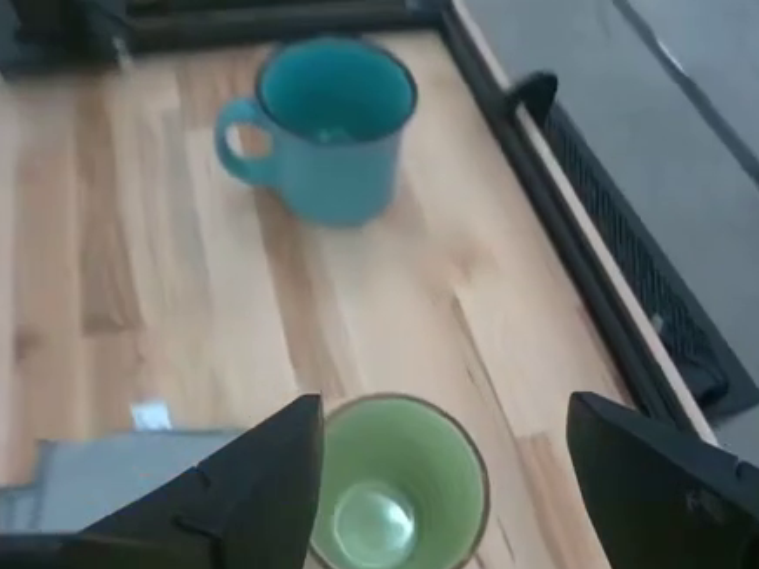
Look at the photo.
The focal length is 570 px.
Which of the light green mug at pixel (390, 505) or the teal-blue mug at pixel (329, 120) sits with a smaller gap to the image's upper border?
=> the teal-blue mug
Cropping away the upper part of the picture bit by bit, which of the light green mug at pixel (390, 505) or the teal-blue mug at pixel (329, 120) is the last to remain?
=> the light green mug
